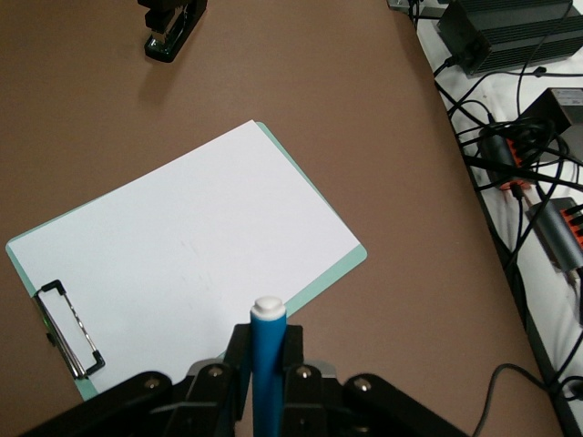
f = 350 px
How far does the camera sit from the slim bright blue marker located at [269, 365] in cm?
Answer:
15cm
The point at [168, 411] — depth in cm?
Answer:
11cm
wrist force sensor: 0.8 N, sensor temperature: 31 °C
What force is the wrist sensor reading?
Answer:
The wrist sensor is reading a force of 0.8 N.
Tell me the distance from the camera to the point at [187, 420]. (in cm)
Answer:
9cm
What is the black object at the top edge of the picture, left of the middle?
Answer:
A stapler
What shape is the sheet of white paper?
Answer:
Rectangular
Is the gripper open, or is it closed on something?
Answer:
The gripper is closed around a blue marker.
